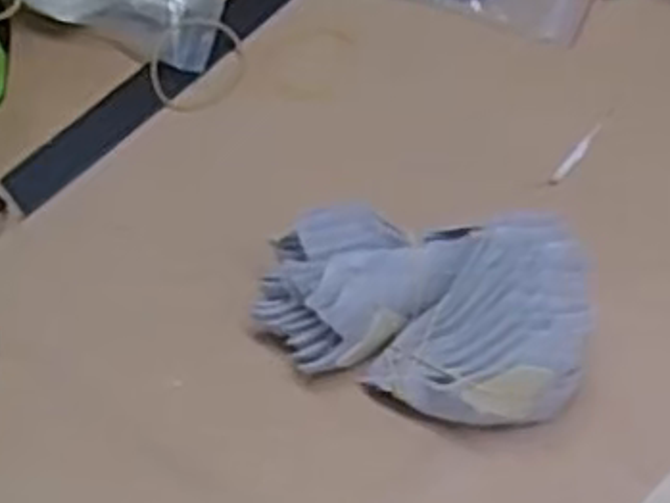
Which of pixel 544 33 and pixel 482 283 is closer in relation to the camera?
pixel 482 283

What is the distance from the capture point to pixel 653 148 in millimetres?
508

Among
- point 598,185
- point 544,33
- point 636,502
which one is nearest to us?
point 636,502

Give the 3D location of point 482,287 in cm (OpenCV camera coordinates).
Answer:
(5.4, 1.3, 43.7)

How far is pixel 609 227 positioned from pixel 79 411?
0.224m

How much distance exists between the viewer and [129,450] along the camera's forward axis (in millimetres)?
468

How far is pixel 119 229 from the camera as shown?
0.531m

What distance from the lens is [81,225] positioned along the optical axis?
0.535 m

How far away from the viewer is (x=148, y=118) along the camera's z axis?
561mm

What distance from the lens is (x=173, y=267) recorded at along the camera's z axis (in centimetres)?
51.7

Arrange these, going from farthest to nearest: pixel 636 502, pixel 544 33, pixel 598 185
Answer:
pixel 544 33 > pixel 598 185 > pixel 636 502

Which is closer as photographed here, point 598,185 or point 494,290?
point 494,290

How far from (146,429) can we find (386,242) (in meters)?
0.117

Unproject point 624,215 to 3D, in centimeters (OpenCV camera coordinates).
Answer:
(12.1, -1.5, 49.2)

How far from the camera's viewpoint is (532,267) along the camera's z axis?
16.64 inches

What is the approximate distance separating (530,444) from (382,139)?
166 mm

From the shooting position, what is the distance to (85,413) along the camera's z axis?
0.479 metres

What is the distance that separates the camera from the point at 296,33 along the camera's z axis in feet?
1.892

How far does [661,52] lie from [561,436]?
7.70 inches

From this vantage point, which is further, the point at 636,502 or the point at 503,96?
the point at 503,96

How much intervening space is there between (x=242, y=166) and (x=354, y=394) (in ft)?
0.424

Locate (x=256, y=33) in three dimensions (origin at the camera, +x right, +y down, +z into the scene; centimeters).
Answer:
(-3.7, -10.4, 57.9)

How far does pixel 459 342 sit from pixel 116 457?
138mm
